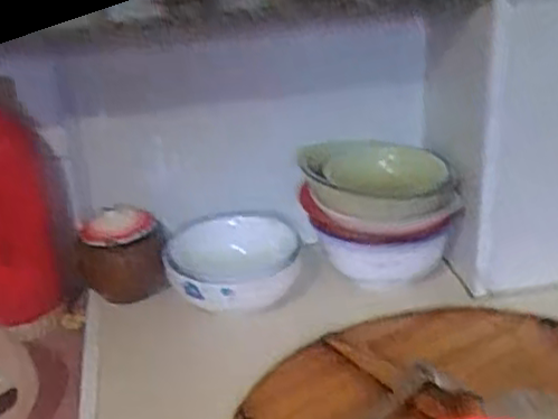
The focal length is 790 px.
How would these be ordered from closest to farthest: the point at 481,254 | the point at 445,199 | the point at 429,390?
the point at 429,390 → the point at 445,199 → the point at 481,254

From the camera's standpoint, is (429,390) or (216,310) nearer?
(429,390)

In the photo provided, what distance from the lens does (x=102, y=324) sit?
3.901ft

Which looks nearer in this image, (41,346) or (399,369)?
(399,369)

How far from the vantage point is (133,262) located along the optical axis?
3.618 feet

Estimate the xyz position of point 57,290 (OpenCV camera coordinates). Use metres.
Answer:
(-0.323, 0.118, 1.152)

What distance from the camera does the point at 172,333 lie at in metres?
1.133

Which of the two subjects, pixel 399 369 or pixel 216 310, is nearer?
pixel 399 369

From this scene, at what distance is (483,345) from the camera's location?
0.983 meters

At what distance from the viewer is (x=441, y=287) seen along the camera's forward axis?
1112mm

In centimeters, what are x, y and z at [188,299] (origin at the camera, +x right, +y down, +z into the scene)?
(-12.3, 12.3, 107.5)

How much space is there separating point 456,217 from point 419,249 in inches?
2.69

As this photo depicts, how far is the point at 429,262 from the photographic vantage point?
3.638ft

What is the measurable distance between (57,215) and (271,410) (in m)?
0.439

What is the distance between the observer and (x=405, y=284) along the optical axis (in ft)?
3.736

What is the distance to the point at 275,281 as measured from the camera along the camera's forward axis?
3.380 feet

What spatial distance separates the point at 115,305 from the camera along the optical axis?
1161 mm

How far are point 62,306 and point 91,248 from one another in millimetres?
94

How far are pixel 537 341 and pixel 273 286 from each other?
0.337 m

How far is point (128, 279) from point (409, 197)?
0.416 m

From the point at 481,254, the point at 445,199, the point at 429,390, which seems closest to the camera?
the point at 429,390

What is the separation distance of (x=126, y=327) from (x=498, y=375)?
1.757ft

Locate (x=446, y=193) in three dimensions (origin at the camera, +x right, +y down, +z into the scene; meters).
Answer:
(0.219, -0.021, 1.030)
